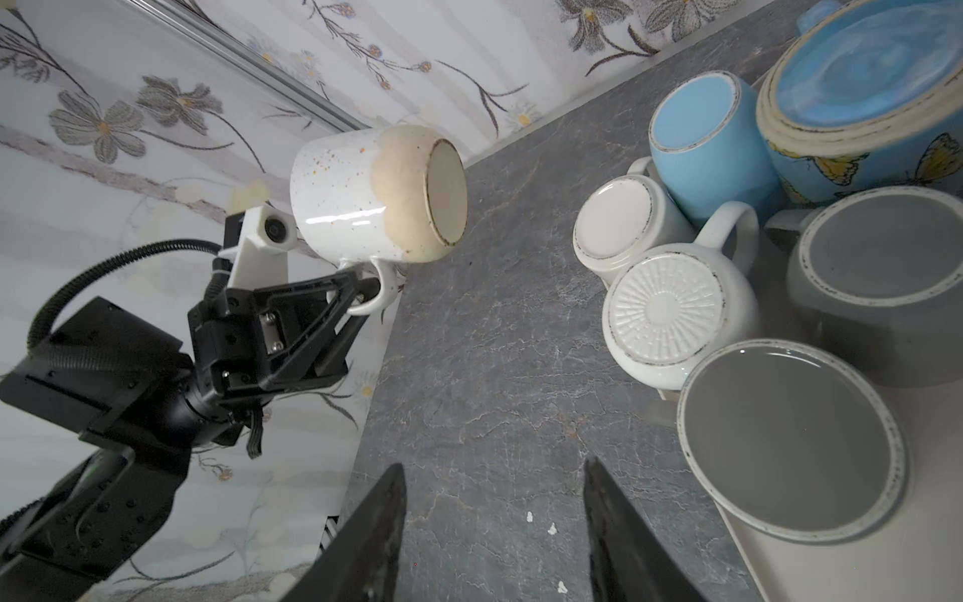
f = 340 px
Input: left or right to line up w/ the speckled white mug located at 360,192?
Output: left
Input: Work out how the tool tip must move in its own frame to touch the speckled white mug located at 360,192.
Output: 81 mm to the left, 46 mm up and 148 mm forward
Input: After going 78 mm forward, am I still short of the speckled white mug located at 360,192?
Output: yes
